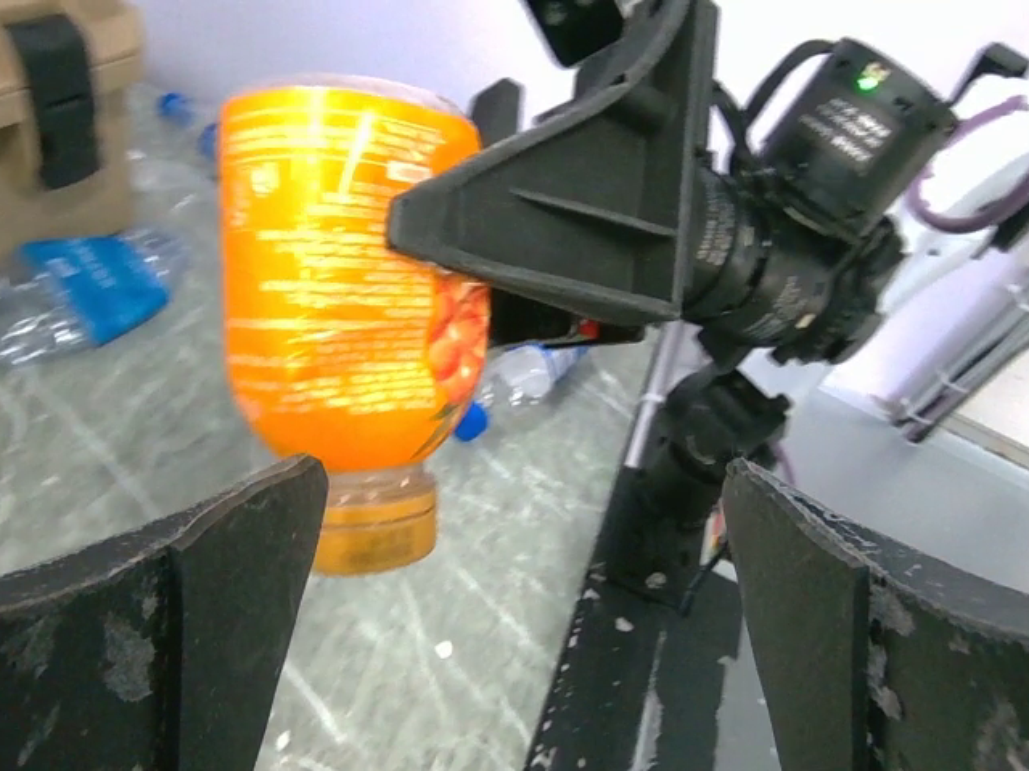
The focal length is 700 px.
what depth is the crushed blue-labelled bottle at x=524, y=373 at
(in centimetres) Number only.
59.9
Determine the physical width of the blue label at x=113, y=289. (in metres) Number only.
0.081
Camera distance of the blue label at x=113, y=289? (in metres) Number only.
0.520
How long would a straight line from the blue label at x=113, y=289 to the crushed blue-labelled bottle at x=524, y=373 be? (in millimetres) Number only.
324
